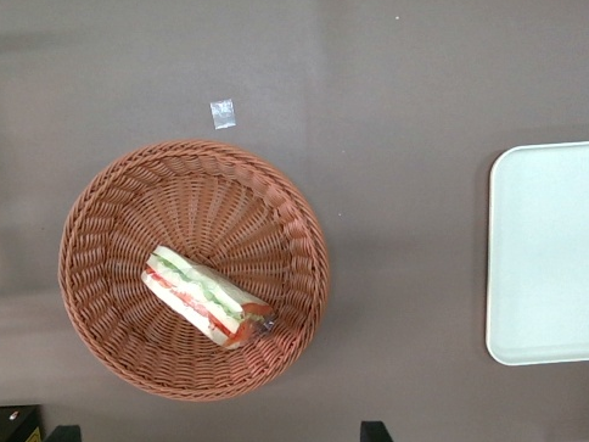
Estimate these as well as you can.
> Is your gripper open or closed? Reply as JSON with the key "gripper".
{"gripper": "open"}
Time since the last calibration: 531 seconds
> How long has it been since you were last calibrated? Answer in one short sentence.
It has been 531 seconds since my last calibration.
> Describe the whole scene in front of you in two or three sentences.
I'm looking down at a plain grey-brown surface with a round reddish-brown wicker basket holding a sandwich. A pale, mint-coloured tray with nothing visible on it is partly in view on the right. A small shiny square patch lies just above the basket.
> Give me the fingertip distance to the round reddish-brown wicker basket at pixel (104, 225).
41.5 centimetres
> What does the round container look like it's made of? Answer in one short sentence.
It looks like woven wicker.
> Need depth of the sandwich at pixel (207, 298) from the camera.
47.3 centimetres
